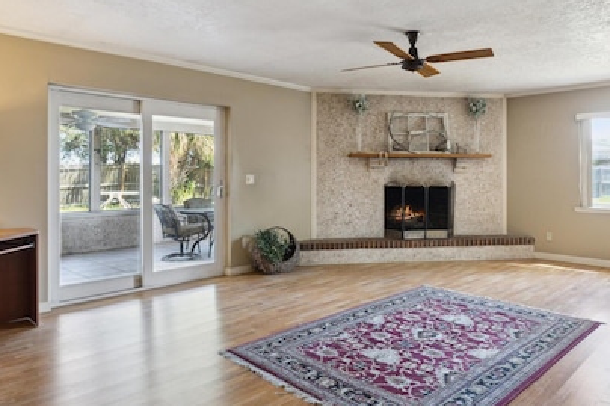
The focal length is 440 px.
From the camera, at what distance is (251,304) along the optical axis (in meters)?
4.34

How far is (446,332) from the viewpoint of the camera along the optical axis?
336 cm

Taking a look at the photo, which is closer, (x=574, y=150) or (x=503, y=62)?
(x=503, y=62)

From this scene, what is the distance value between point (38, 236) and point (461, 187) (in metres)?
5.33

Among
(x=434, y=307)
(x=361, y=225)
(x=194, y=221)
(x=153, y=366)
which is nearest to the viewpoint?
(x=153, y=366)

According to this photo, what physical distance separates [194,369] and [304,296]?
5.80 feet

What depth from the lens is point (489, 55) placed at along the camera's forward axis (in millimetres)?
3372

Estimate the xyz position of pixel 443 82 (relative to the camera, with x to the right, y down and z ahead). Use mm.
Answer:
(1883, -1639, 5667)

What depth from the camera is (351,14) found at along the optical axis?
3.32m

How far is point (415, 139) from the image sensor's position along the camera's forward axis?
255 inches

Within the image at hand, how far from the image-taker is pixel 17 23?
3.85 m

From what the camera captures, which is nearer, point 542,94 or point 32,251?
point 32,251

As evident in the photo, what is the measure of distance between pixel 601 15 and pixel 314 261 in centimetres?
433

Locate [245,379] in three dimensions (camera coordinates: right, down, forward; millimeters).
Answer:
(-346, 1066, 2750)

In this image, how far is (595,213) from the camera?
5630 mm

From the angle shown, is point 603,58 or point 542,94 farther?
point 542,94

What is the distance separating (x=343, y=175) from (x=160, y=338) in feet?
12.0

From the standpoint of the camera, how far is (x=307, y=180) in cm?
632

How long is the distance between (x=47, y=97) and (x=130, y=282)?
2.04 m

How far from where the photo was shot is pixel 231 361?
3013 mm

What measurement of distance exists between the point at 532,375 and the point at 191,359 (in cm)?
220

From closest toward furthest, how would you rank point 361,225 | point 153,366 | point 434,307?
point 153,366 < point 434,307 < point 361,225

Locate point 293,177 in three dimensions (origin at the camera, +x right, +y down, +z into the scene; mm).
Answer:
(-131, -373, 6175)
